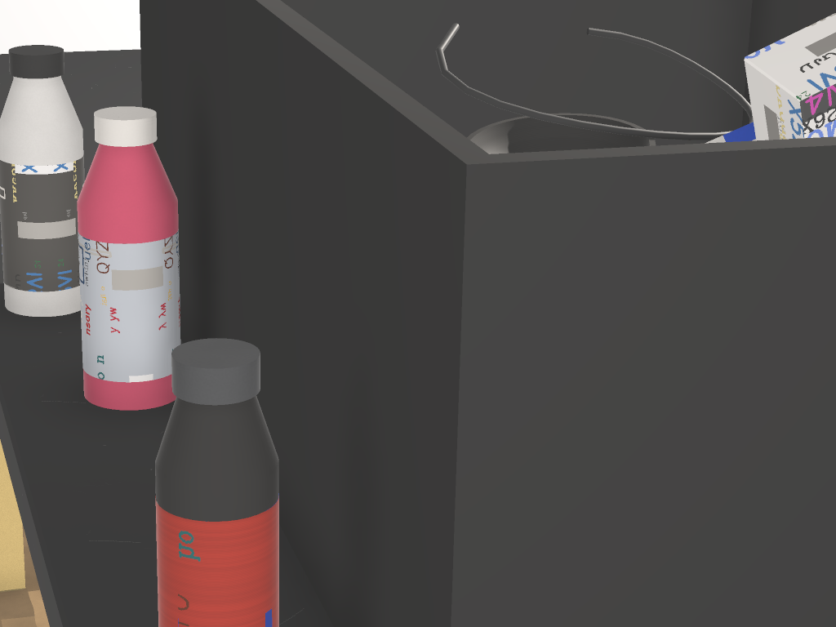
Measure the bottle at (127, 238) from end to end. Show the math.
Physical size ≈ 15.0 cm
Endpoints: (124, 106), (133, 409)
Size in pixels = √((133 − 124)² + (409 − 106)²) = 303 px
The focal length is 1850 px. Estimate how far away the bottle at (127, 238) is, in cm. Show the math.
Distance = focal length × physical size / size in pixels = 1850 × 15.0 / 303 = 91.6 cm
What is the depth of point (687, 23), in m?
1.18
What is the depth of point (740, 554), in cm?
59.1
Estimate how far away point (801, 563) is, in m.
0.60
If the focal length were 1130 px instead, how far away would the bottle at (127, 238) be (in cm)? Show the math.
Distance = focal length × physical size / size in pixels = 1130 × 15.0 / 303 = 55.9 cm
